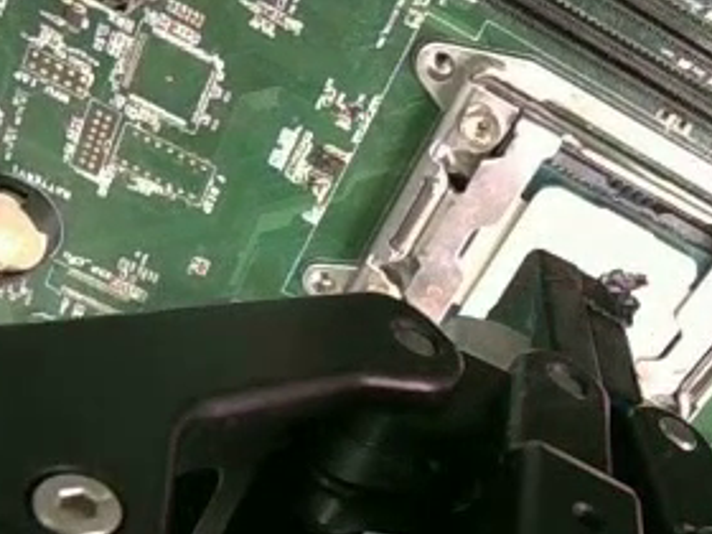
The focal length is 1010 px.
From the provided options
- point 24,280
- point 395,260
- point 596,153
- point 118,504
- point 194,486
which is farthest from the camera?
point 24,280

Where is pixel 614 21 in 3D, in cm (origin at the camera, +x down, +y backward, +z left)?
(-4.6, -18.8, -4.8)

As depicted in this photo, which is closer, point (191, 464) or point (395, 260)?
point (191, 464)

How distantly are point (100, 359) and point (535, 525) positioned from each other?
39 millimetres

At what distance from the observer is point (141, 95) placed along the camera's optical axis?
0.215 metres

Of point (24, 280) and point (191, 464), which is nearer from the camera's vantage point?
point (191, 464)

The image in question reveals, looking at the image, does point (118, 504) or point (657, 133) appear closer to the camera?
point (118, 504)

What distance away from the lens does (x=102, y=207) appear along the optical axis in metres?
0.229

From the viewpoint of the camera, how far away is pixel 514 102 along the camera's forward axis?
0.640 feet

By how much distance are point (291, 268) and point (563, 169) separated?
65 mm

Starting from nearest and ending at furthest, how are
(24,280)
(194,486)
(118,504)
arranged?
(118,504)
(194,486)
(24,280)

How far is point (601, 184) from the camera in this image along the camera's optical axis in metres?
0.202

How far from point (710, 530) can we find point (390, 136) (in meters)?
0.128

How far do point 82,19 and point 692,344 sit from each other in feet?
0.462

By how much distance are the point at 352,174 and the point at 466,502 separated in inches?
4.58

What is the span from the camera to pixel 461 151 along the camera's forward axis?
20.4cm

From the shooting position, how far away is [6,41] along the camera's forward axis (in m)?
0.214

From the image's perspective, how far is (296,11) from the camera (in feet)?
0.656

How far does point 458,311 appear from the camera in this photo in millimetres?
217

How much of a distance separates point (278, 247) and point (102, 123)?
4.4 centimetres

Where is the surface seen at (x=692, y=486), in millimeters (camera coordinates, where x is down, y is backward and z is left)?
(25, -110, -38)

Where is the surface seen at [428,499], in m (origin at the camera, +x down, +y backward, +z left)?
(0.026, -0.109, -0.008)

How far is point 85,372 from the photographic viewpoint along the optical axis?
0.086 m
